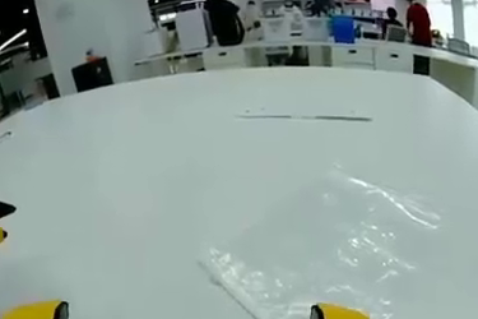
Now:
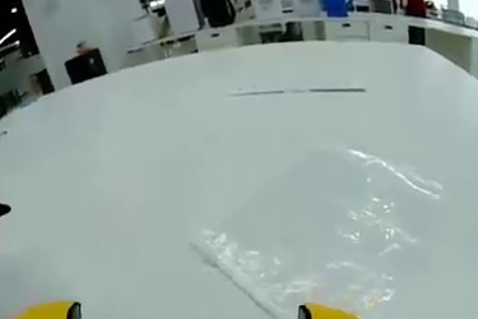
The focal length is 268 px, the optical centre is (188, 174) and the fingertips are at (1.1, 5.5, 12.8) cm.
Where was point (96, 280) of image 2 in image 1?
[96, 288]
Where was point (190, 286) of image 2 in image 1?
[194, 302]
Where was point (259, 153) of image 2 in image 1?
[264, 176]
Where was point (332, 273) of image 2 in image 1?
[332, 297]
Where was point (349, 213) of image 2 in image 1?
[350, 240]
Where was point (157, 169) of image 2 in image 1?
[163, 184]
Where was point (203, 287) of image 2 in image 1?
[207, 304]
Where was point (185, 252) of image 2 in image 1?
[190, 268]
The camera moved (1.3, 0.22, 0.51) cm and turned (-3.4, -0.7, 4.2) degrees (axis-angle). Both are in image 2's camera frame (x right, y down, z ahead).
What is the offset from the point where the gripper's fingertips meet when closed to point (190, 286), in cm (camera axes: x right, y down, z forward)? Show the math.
Match in image 1: (194, 302)
Lens distortion: significant, but it mostly cancels in the depth
With the camera's turn undone = (194, 302) rotated by (3.4, 0.7, -4.2) degrees = (206, 282)
Disparity in x = 206 - 190 = 16 px
Pixels from centre = 206 - 188 = 18 px
Depth = (focal length * move right - pixels from centre * move ahead) / disparity = (268 * 1.3 - 18 * 0.51) / 16 = (348.4 - 9.18) / 16 = 339.22 / 16 = 21.2 cm
Right of the camera ~ 0.2 cm
Down from the camera ~ 9.4 cm
Offset = (right, down, depth) - fingertips = (0.2, 9.4, 21.2) - (1.1, 5.5, 12.8) = (-0.9, 3.9, 8.4) cm
Between the fingers? no
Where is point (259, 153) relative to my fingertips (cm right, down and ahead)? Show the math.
Match in image 1: (264, 176)
Lens distortion: small
With the camera's turn undone = (264, 176) rotated by (3.4, 0.7, -4.2) degrees = (267, 154)
Disparity in x = 267 - 259 = 8 px, too small to triangulate
Depth by eye ~ 33.7 cm
Right of the camera ~ 9.2 cm
Down from the camera ~ -2.7 cm
Offset = (right, down, depth) - fingertips = (9.2, -2.7, 33.7) - (1.1, 5.5, 12.8) = (8.1, -8.2, 20.9) cm
Between the fingers? no
